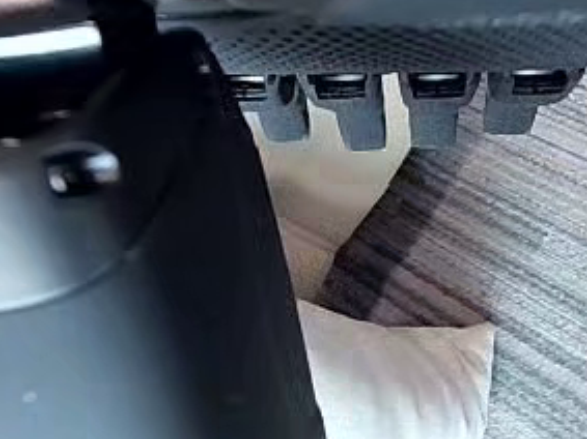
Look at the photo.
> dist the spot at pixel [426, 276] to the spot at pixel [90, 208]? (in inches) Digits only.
23.7
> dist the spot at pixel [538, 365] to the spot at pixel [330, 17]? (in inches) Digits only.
22.2
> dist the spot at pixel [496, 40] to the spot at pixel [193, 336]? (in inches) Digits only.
2.0
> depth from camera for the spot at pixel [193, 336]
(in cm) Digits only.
5.3
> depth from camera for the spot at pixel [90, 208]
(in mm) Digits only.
46
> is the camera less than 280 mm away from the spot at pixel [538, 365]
no
